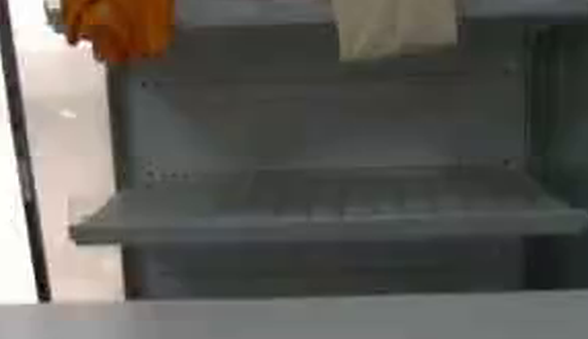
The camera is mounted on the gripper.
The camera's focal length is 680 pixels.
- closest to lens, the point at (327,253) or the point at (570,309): The point at (570,309).
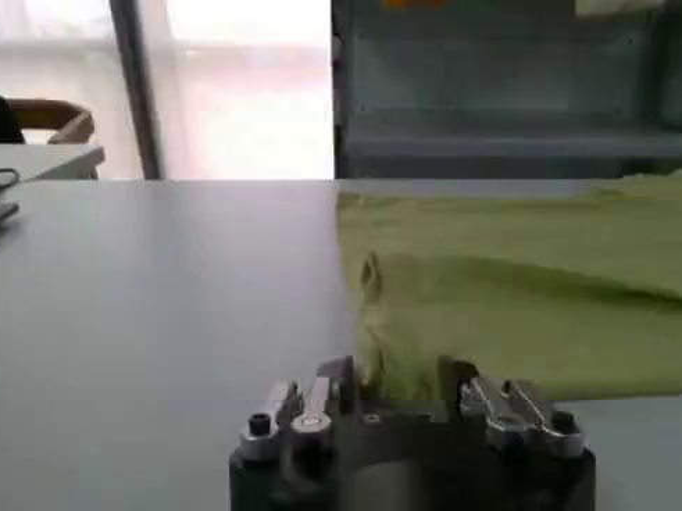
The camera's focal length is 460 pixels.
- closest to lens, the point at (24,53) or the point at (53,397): The point at (53,397).
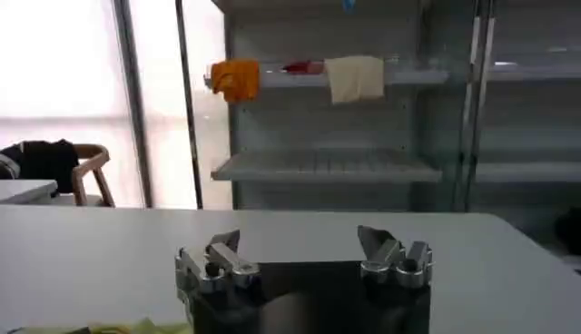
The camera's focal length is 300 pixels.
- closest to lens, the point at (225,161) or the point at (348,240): The point at (348,240).
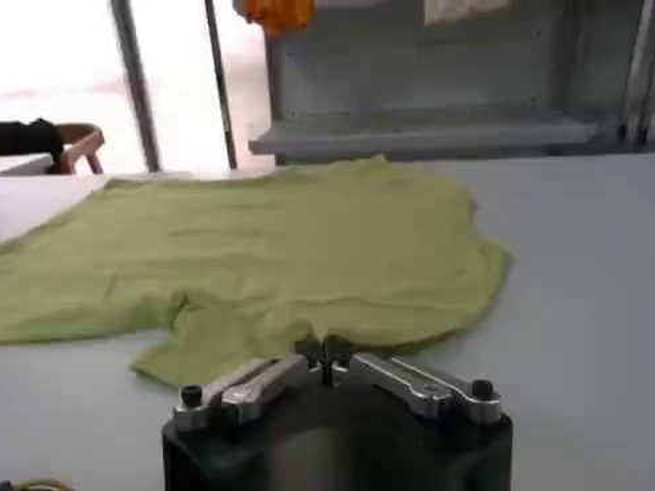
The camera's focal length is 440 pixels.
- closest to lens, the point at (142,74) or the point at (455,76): The point at (455,76).
